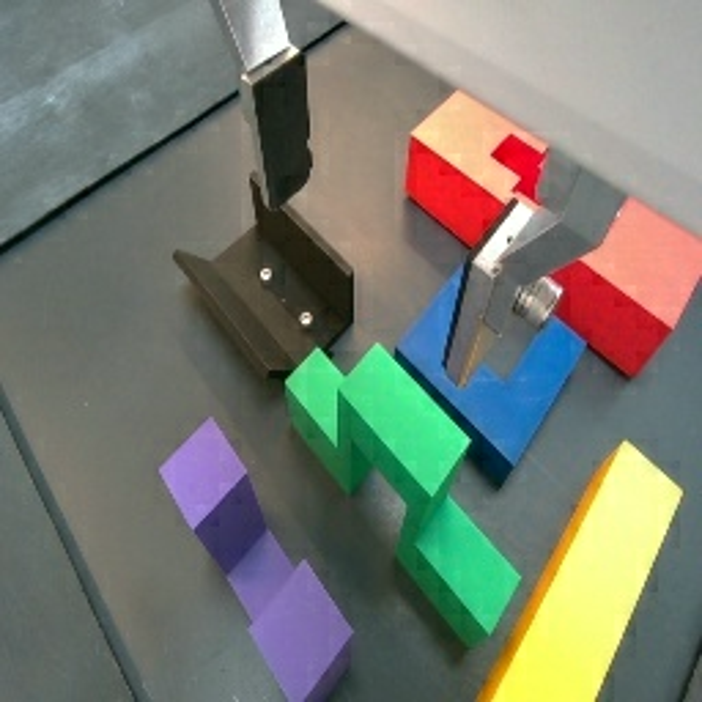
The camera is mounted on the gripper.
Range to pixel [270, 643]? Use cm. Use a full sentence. The depth of pixel [270, 643] is 16.7cm.
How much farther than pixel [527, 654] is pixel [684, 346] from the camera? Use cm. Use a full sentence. From the viewpoint, pixel [684, 346] is farther than pixel [527, 654] by approximately 12.3cm.
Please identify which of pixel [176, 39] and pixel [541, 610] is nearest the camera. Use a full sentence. In this photo, of pixel [176, 39] and pixel [541, 610], the one closer to the camera is pixel [541, 610].
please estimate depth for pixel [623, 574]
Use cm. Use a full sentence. The estimated depth of pixel [623, 574] from the camera is 23.6cm.
